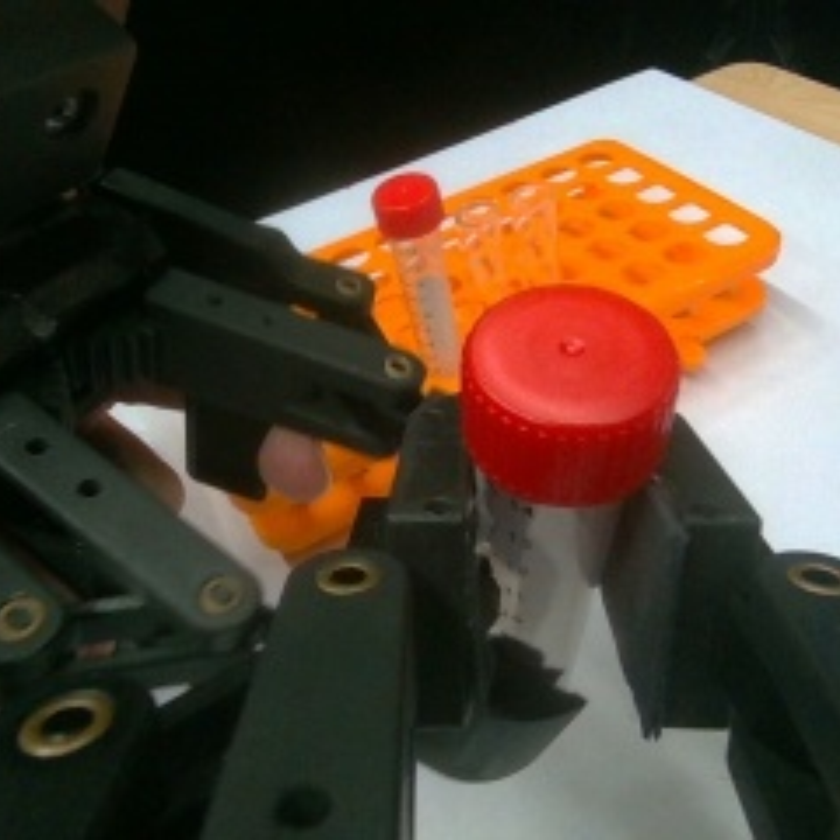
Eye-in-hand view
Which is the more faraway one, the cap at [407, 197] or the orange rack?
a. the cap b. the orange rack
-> b
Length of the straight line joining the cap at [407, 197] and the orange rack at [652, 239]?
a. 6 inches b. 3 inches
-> a
